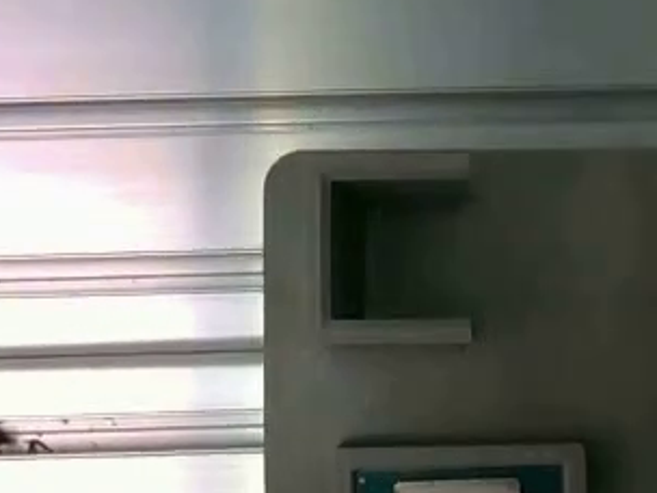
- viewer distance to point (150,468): 8.5 in.
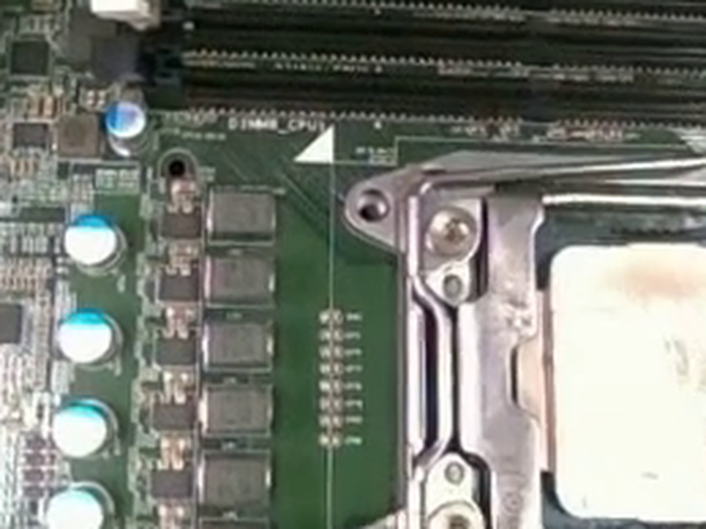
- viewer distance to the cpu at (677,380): 6.9 in.
